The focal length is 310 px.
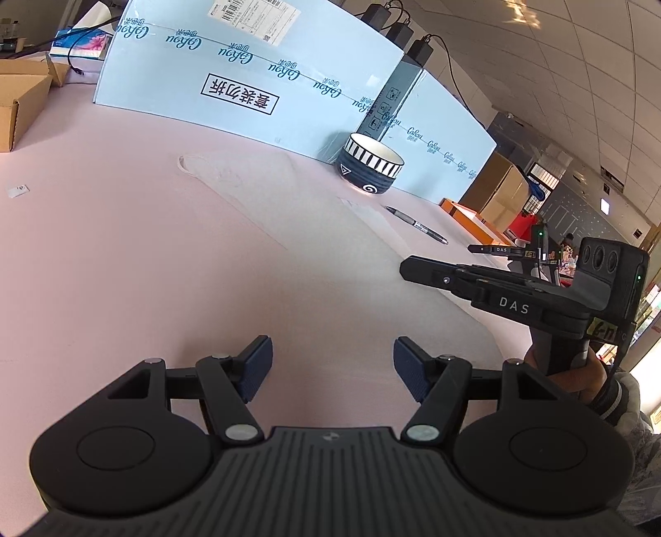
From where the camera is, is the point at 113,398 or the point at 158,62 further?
the point at 158,62

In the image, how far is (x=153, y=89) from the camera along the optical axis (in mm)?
355

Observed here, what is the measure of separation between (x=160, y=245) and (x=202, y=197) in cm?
9.1

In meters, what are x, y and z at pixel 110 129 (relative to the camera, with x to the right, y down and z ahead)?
(-0.273, -0.173, 0.281)

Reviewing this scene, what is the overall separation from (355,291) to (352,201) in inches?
9.45

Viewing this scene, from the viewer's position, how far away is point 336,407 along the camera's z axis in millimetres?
163

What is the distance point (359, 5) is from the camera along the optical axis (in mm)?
3203

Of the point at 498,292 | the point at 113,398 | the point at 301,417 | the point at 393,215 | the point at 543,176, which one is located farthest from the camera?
the point at 543,176

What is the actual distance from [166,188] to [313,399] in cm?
22.0

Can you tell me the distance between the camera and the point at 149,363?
0.278ft

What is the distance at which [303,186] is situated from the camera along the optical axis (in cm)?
42.2

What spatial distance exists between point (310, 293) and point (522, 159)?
6987 mm

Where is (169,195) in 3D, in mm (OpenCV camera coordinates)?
(-143, -65, 242)

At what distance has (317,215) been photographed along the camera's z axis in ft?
1.194

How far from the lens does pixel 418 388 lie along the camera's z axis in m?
0.106

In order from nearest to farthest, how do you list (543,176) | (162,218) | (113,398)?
(113,398) < (162,218) < (543,176)

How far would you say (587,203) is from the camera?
14.648 feet

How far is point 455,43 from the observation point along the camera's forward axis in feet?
12.019

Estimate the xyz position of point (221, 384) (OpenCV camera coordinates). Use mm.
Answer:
(-31, 33, 80)

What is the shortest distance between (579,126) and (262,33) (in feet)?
16.548

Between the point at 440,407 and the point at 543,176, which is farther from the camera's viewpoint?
the point at 543,176

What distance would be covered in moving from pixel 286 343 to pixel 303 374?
0.023m

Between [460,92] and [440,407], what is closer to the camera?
[440,407]
